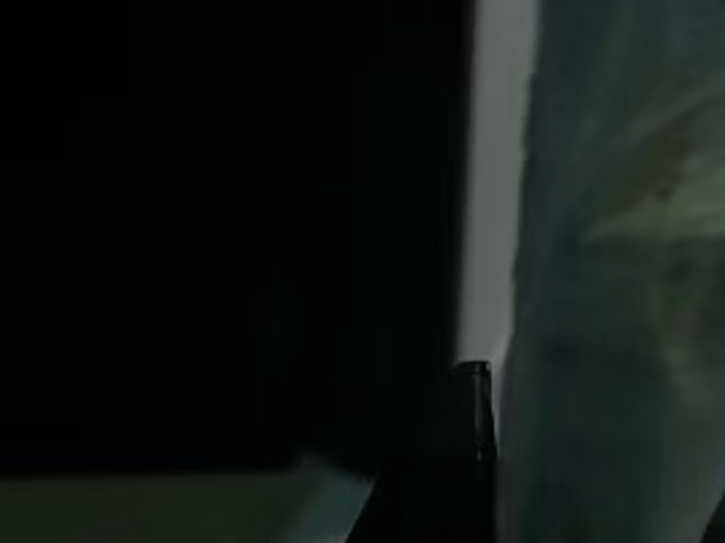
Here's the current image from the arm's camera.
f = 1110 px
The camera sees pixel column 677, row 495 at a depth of 60mm.
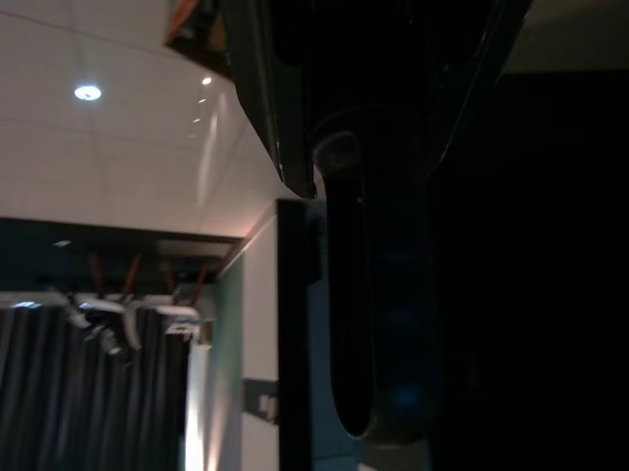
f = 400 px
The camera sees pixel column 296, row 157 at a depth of 76mm.
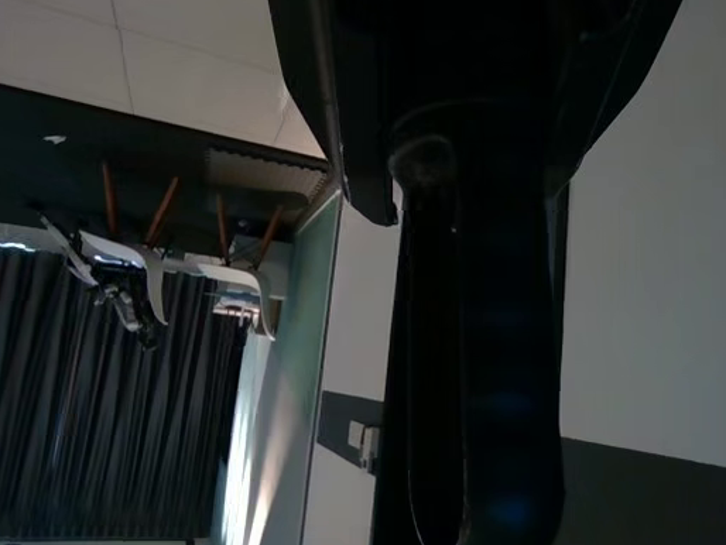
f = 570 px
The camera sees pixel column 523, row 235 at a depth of 65mm.
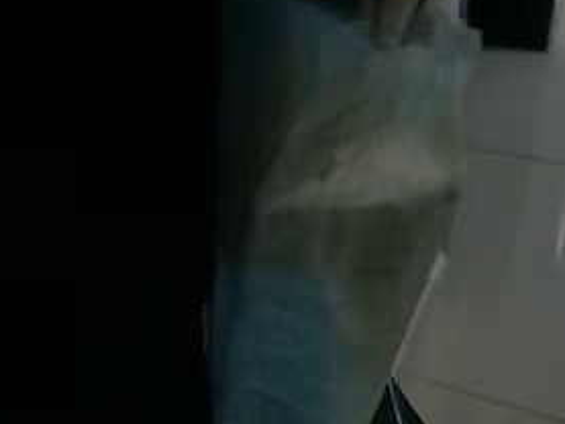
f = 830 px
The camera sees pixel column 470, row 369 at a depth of 983mm.
